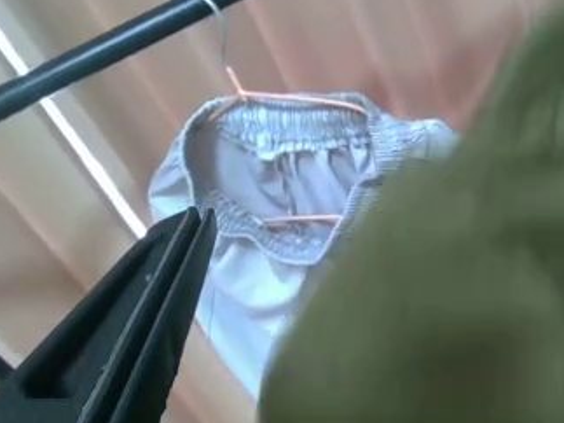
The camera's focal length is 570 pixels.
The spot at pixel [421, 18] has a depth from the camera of 67.6 cm.
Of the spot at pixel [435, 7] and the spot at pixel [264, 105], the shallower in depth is the spot at pixel [264, 105].
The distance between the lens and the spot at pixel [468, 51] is 70.7 cm.
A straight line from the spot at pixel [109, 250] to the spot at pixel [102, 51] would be 31.0 cm long.
